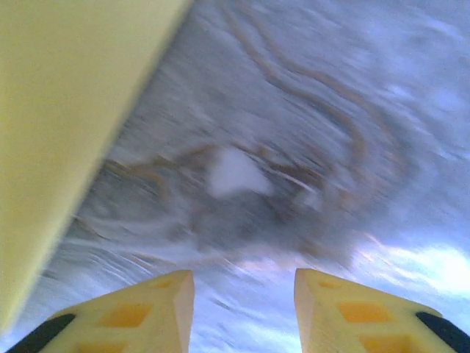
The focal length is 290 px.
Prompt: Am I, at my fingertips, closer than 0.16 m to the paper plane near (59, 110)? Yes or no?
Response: Yes

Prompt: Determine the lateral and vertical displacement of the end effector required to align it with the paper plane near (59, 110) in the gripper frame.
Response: Left: 0.068 m / up: 0.048 m

